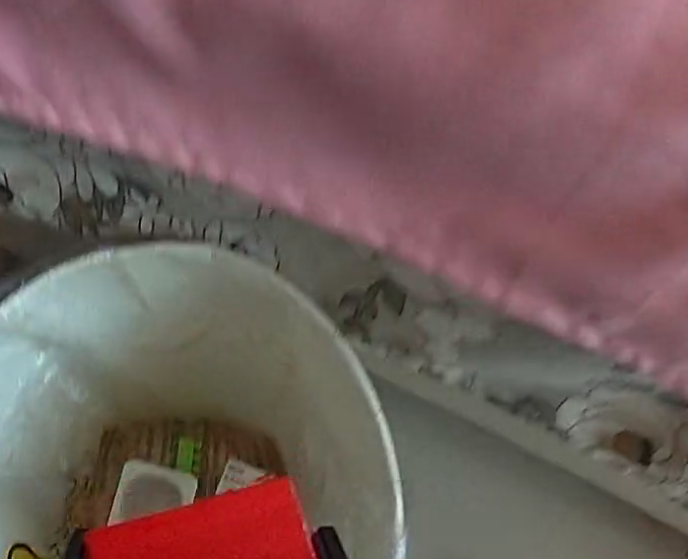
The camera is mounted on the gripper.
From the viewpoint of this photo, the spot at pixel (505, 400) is 30.5 centimeters away.
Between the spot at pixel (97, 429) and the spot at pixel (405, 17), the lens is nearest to the spot at pixel (405, 17).
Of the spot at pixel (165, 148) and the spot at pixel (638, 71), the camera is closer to the spot at pixel (638, 71).
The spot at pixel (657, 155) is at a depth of 14.2 centimeters.
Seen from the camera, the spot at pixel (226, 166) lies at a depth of 20.2 centimeters.
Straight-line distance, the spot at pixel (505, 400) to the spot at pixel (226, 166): 18.9 centimeters.
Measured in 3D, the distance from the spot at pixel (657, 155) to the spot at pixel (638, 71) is 2.3 centimeters.
